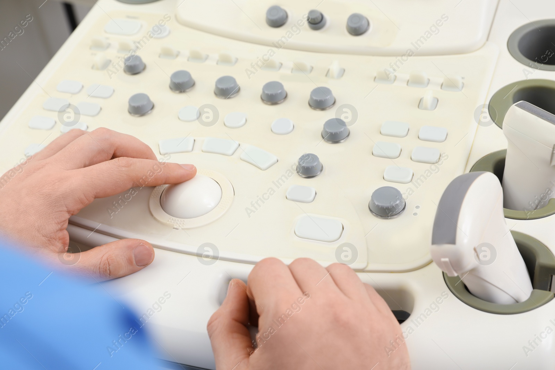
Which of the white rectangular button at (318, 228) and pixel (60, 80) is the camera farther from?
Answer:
pixel (60, 80)
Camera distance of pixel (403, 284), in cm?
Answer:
57.1 cm
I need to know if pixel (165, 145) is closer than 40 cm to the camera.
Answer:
no
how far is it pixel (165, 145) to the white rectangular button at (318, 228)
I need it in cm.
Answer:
16.3 cm
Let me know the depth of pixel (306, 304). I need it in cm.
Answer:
52.4 cm
